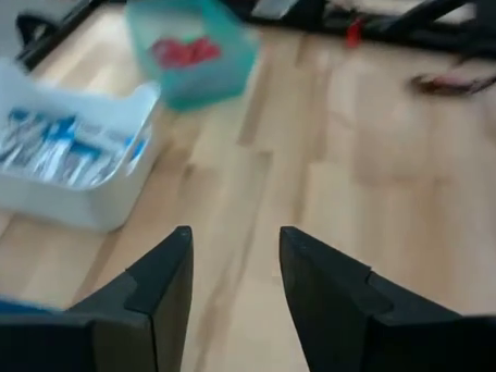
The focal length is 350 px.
(1) Which way is the white handled bin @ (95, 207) from the fingertips, left or right, and how far in meters?
Solution: Left by 0.102 meters
(2) Teleop check — nudging the hand 0.25 meters forward, would it still be short of the white handled bin?
Solution: No
